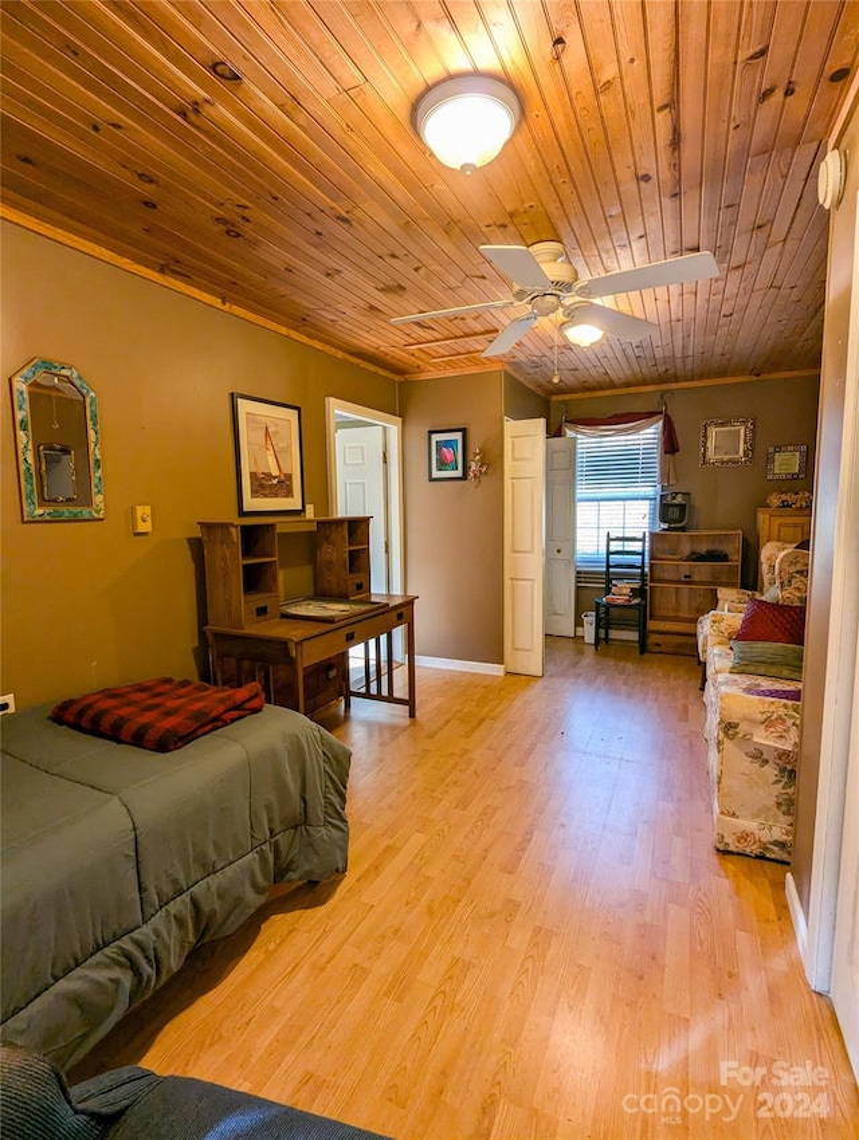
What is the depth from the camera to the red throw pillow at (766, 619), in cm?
278.7
